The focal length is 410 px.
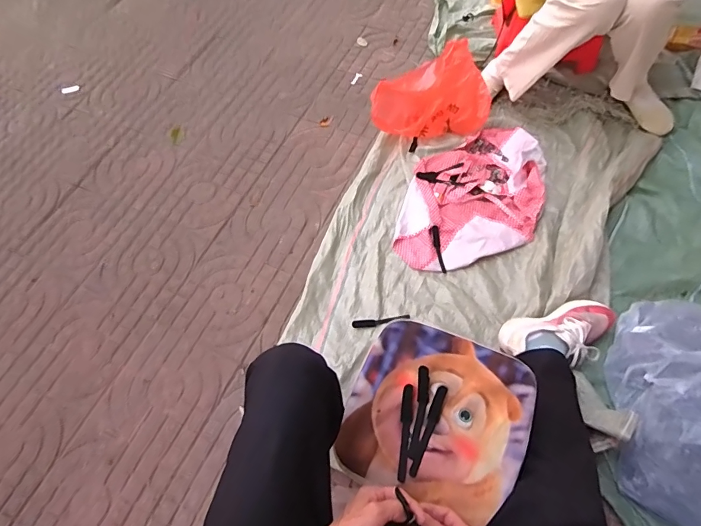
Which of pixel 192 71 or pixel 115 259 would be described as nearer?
pixel 115 259

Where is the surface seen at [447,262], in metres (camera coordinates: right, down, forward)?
(0.241, -0.002, 1.031)

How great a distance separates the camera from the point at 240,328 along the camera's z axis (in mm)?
1005

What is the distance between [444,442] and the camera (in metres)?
0.619

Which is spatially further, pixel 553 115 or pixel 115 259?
pixel 553 115

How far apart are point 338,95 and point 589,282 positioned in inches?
36.80

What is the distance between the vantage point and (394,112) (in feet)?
3.960

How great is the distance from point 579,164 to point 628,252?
0.873ft

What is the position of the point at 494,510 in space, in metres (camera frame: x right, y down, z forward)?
(0.194, 0.335, 0.559)

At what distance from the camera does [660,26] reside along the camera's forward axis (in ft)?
3.040

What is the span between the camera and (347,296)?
1.016 m

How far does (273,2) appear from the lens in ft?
5.356

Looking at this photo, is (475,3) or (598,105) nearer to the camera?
(598,105)

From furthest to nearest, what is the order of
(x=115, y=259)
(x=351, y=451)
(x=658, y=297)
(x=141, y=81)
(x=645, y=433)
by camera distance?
(x=141, y=81)
(x=115, y=259)
(x=658, y=297)
(x=645, y=433)
(x=351, y=451)

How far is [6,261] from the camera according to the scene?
3.684ft

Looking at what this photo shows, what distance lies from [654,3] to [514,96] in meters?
0.359

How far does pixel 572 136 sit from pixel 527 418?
91.1 cm

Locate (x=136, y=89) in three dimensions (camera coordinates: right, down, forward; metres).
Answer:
(-0.734, -0.594, 1.419)

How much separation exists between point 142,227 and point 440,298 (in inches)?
33.03

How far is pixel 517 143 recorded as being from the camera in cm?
117.5

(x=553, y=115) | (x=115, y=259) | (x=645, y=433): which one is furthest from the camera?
(x=553, y=115)

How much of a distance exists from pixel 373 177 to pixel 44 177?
100.2cm

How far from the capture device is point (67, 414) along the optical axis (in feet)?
3.062
